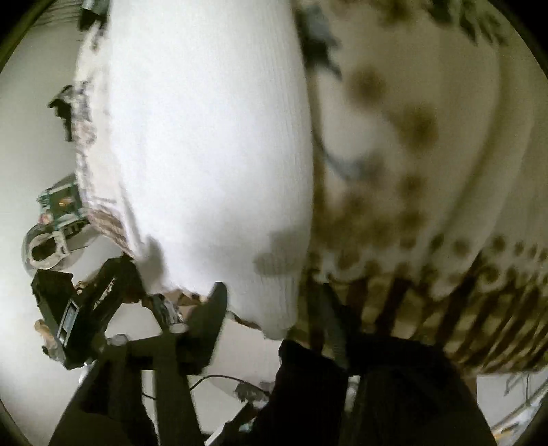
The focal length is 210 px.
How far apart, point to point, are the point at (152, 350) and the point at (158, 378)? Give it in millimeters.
Approximately 15mm
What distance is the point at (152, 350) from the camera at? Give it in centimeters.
Approximately 6.1cm
